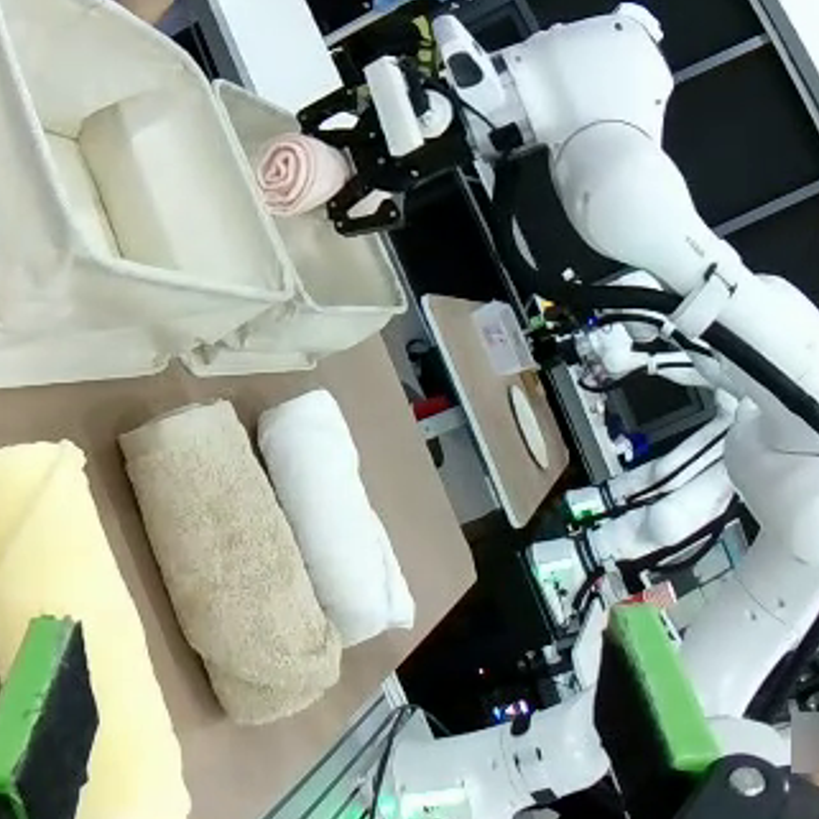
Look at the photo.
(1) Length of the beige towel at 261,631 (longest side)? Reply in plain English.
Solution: It measures roughly 205 millimetres.
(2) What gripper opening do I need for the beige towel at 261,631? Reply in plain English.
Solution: Best guess: 88 millimetres.
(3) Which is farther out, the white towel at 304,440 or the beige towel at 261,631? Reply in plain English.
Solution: The white towel, it's more distant.
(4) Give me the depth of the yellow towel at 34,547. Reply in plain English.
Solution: The depth is 417 millimetres.
